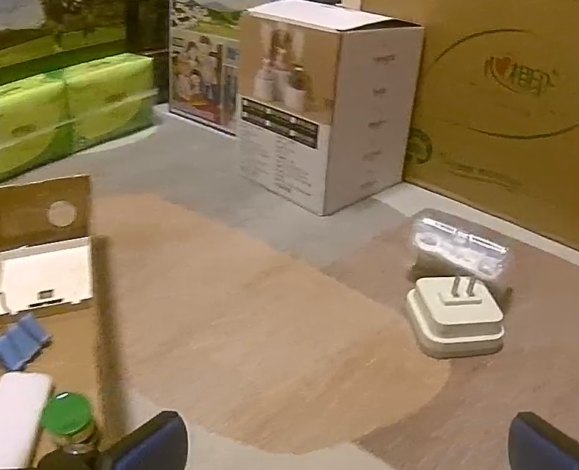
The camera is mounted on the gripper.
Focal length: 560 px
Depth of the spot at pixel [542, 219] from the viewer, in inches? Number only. 20.4
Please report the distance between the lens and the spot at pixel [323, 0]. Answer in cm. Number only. 59.0
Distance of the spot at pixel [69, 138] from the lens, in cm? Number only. 62.4
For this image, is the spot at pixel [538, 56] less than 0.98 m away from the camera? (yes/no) Yes.
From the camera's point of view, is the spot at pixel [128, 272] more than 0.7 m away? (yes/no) No.
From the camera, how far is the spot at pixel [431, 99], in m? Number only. 0.556
